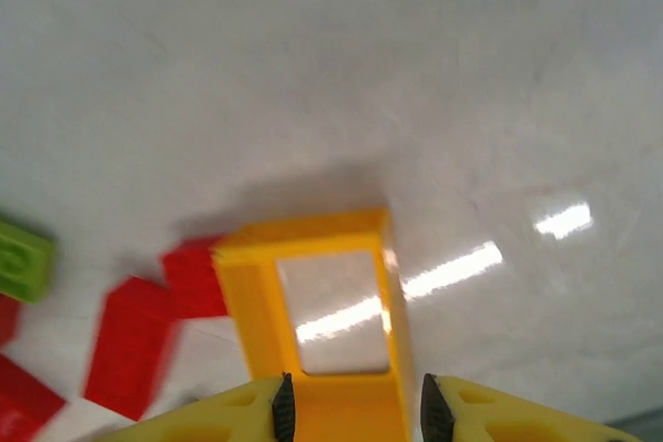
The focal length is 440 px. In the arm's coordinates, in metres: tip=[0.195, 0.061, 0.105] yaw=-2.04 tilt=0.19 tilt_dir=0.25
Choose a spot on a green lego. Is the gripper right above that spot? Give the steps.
Green lego: pixel (26, 252)
Spot straight below the gripper: (379, 273)
Offset right in the image ≈ -0.165 m
Offset up in the image ≈ -0.005 m, after correcting for the viewing angle (in raw pixels, the point is above the landing spot)
Image right, in the arm's axes = (cos(yaw), sin(yaw)) = (cos(-2.04), sin(-2.04)) = (-0.452, -0.892)
Image up, in the arm's axes = (-sin(yaw), cos(yaw)) = (0.892, -0.452)
Move = offset right * image right + offset up * image up = -0.165 * (-0.452, -0.892) + (-0.005) * (0.892, -0.452) = (0.070, 0.149) m
Target = tip + move = (0.195, 0.061) + (0.070, 0.149) = (0.265, 0.210) m
Distance to move = sqrt(0.070^2 + 0.149^2) = 0.165 m
Lined up (within 0.02 m)? 0.165 >= 0.02, so no
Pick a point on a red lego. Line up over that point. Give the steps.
Red lego: pixel (136, 340)
Spot straight below the gripper: (379, 273)
Offset right in the image ≈ -0.109 m
Offset up in the image ≈ -0.042 m
Image right, in the arm's axes = (cos(yaw), sin(yaw)) = (cos(-2.04), sin(-2.04)) = (-0.452, -0.892)
Image up, in the arm's axes = (-sin(yaw), cos(yaw)) = (0.892, -0.452)
Move = offset right * image right + offset up * image up = -0.109 * (-0.452, -0.892) + (-0.042) * (0.892, -0.452) = (0.012, 0.116) m
Target = tip + move = (0.195, 0.061) + (0.012, 0.116) = (0.207, 0.177) m
Distance to move = sqrt(0.012^2 + 0.116^2) = 0.117 m
Lined up before moving (within 0.02 m)? 0.117 >= 0.02, so no
